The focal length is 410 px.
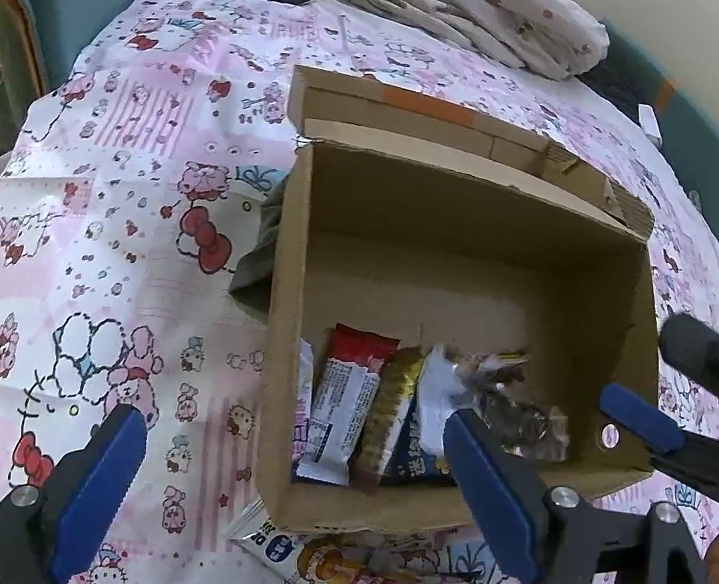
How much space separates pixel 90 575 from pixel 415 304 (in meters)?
0.286

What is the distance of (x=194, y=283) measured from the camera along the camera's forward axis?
0.931ft

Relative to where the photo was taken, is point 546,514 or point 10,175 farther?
point 10,175

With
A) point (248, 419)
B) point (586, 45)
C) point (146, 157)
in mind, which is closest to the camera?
point (248, 419)

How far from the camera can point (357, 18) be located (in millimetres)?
705

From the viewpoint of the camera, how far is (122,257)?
0.896ft

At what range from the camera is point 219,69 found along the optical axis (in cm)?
41.1

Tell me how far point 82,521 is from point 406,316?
0.256 meters

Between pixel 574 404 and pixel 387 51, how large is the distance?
62.5cm

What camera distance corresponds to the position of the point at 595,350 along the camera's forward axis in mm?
318

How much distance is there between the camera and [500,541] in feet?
0.242

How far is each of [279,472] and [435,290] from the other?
7.77 inches

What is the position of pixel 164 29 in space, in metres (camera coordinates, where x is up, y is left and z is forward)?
(0.373, 0.254, 0.440)

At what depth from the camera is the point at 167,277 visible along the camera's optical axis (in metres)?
0.277

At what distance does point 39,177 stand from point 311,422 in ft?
1.054

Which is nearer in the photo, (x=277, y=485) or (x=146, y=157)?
(x=277, y=485)

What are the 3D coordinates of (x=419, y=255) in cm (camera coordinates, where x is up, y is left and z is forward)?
(2.8, -4.6, 31.4)

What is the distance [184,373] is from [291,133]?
11.47 inches

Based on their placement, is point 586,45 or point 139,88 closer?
point 139,88

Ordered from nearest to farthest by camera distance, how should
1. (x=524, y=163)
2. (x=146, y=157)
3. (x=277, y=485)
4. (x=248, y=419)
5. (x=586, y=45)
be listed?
(x=277, y=485) < (x=248, y=419) < (x=146, y=157) < (x=524, y=163) < (x=586, y=45)

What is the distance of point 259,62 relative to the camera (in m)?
0.463

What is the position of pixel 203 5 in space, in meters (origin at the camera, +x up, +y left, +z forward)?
(0.490, 0.241, 0.534)

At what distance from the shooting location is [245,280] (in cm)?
28.1
